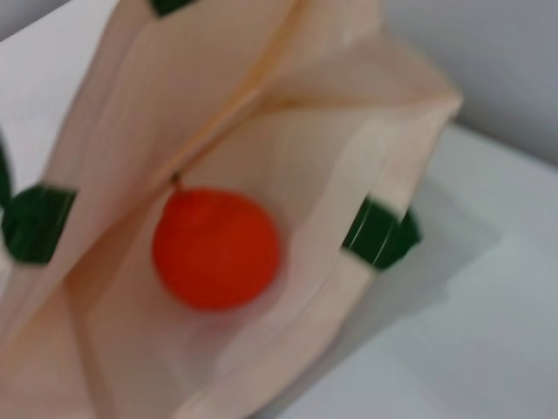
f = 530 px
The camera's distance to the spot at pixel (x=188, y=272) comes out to 0.335 m.
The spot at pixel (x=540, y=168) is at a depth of 0.383 m.
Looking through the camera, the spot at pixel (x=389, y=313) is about 0.339 m away.
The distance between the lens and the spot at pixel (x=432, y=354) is 0.315 m.
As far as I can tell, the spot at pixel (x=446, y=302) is 0.335 m from the camera.
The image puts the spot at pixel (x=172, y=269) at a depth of 0.338 m.
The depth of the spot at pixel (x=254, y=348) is 0.329 m.
